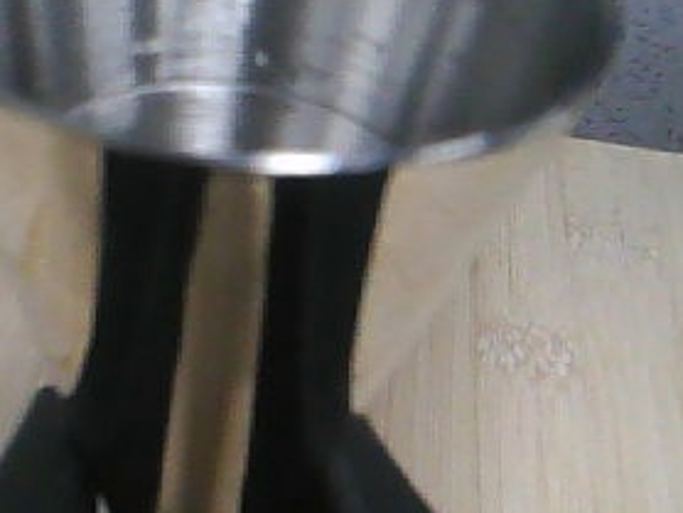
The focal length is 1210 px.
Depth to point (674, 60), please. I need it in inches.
I'd say 15.8 inches.

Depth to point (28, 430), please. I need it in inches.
I'd say 4.0 inches.

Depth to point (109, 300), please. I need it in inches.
I'd say 2.9 inches.

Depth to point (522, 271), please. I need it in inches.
I'd say 10.8 inches.

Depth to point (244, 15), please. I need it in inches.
I'd say 4.2 inches.

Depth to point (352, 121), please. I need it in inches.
I'd say 4.3 inches.

